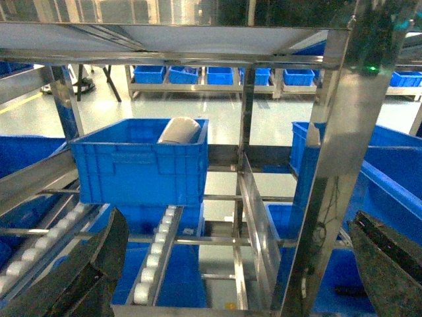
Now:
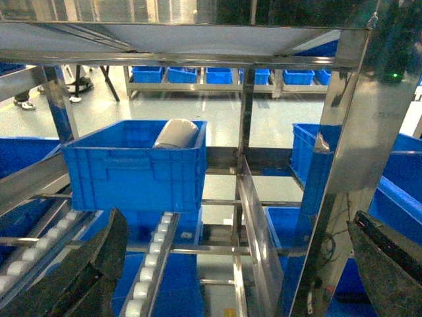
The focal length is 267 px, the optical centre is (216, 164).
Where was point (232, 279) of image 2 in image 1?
[233, 274]
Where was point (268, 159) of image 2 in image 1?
[268, 156]
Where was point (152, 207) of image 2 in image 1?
[156, 200]
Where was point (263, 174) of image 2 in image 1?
[263, 171]
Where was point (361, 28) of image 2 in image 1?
[343, 28]
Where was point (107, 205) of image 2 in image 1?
[114, 198]
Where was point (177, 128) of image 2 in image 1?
[179, 126]
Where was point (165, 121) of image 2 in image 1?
[168, 120]
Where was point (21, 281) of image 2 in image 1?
[35, 266]
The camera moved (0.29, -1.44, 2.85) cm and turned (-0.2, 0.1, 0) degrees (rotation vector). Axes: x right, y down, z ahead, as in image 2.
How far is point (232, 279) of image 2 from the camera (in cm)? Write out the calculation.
Match in image 1: (233, 274)
Lens distortion: small
Without the rotation = (233, 274) rotated by (0.2, -0.1, 0) degrees = (233, 273)
Shift in y = 273 − 279 = -6 px, too small to triangulate
Depth by eye ≈ 116.0 cm
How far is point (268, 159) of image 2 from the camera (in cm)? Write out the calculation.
Match in image 1: (268, 156)
Lens distortion: small
Without the rotation = (268, 156) rotated by (0.2, -0.1, 0) degrees = (268, 155)
Shift in y = 155 − 159 = -4 px, too small to triangulate
Depth by eye ≈ 99.7 cm
